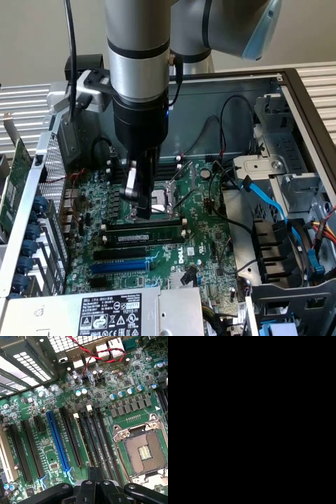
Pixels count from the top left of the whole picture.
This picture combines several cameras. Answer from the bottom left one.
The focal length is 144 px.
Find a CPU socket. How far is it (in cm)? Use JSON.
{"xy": [144, 453], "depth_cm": 21.0}
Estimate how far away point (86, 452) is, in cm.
20.3
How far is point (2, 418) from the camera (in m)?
0.222
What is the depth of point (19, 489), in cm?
21.9
